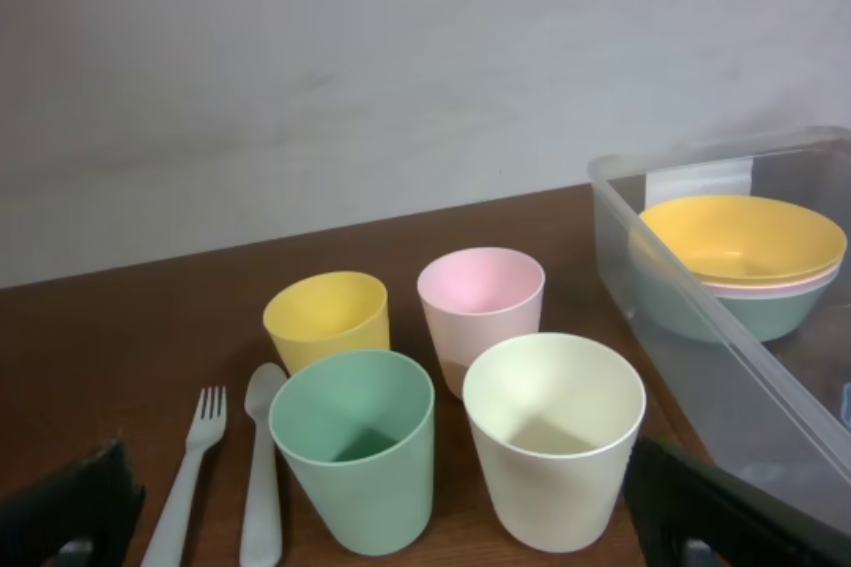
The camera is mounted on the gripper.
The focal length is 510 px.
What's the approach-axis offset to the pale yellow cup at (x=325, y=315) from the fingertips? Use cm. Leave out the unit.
23.6

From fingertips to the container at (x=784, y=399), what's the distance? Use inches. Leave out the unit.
7.0

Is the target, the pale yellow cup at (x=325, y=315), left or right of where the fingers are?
left

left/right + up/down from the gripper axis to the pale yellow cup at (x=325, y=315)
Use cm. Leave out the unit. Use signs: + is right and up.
[-4.3, -10.1]

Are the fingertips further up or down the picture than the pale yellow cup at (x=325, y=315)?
down

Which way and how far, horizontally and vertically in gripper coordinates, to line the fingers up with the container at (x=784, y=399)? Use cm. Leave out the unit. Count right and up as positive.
[15.0, -5.0]

